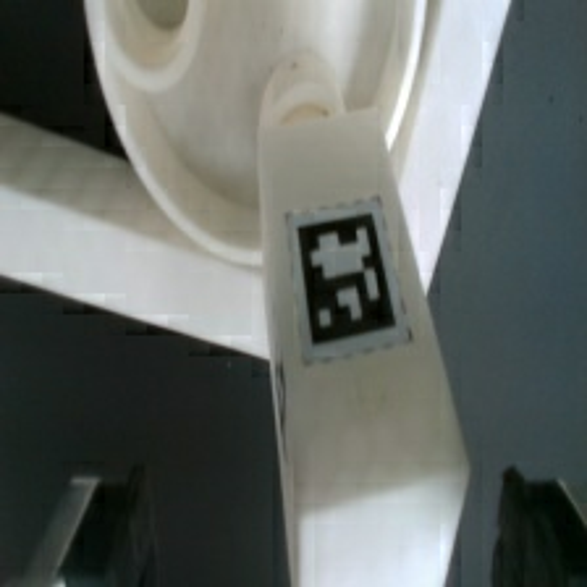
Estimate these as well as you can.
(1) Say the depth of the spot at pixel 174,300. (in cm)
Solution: 15.1 cm.
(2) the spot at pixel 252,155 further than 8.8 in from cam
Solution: No.
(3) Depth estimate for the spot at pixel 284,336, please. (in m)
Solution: 0.096 m.
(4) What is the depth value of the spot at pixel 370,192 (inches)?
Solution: 4.4 in.
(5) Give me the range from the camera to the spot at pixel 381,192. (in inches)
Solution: 4.4 in.
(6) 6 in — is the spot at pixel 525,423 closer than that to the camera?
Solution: No.
